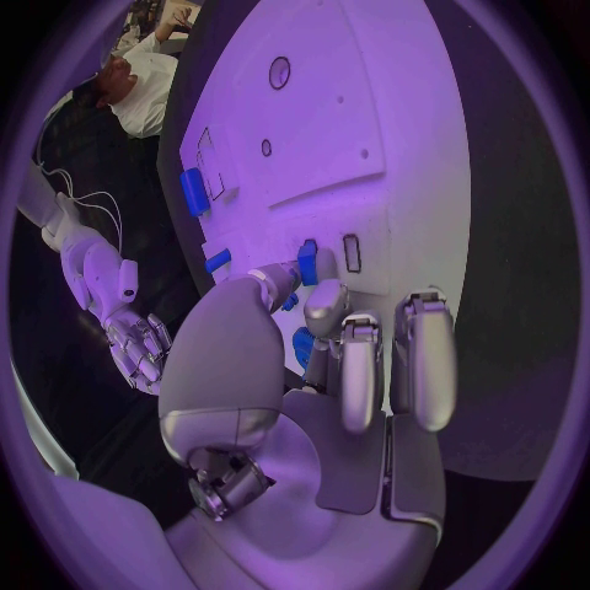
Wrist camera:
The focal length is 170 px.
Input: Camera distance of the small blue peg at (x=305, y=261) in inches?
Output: 4.9 in
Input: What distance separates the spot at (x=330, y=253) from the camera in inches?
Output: 4.9 in
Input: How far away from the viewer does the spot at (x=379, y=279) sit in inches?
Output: 4.4 in
